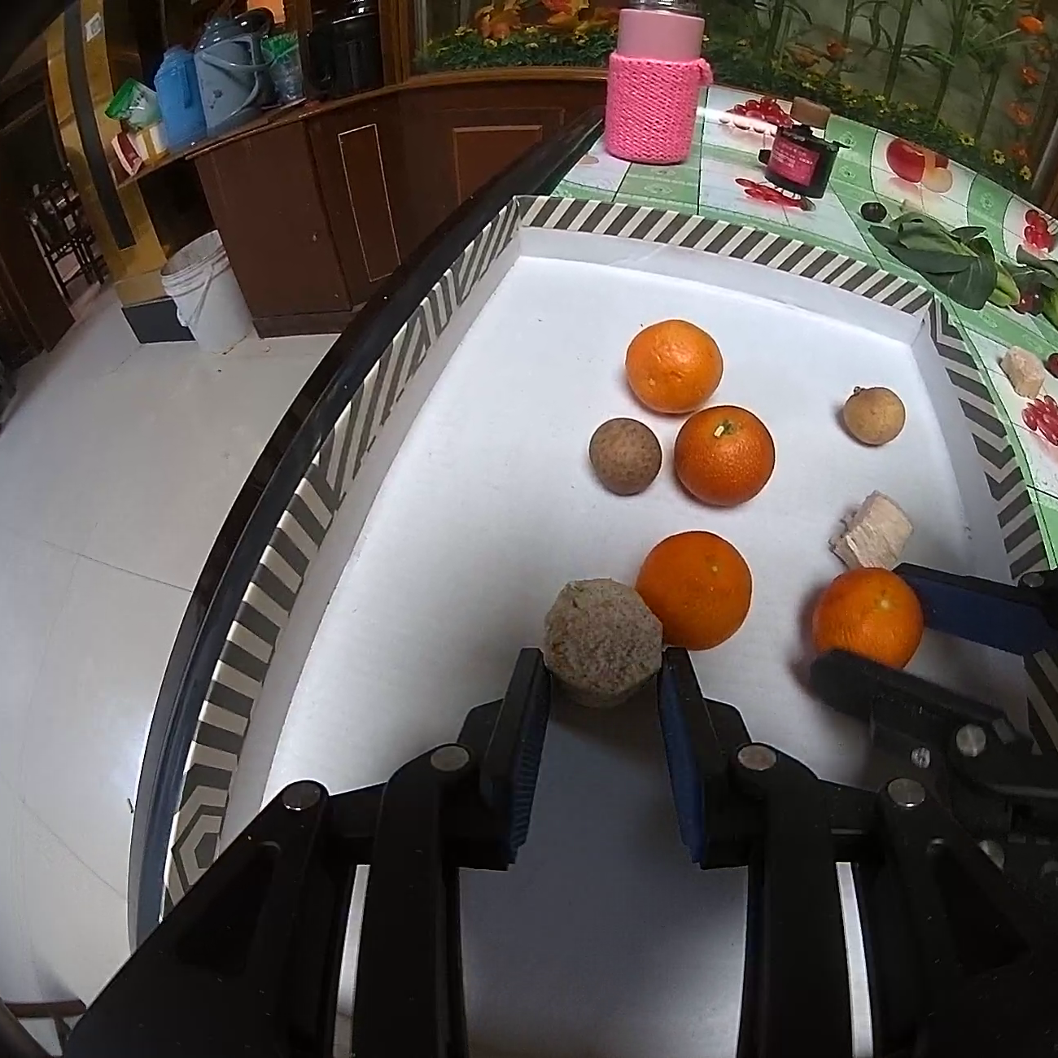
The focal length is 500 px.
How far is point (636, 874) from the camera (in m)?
0.103
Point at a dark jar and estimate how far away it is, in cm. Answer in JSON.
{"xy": [799, 159], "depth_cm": 31.4}
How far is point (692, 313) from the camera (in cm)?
21.5
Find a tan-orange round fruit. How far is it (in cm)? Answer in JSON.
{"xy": [696, 582], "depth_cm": 12.0}
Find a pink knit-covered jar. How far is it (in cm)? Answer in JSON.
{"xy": [655, 104], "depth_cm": 28.8}
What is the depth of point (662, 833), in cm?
10.9
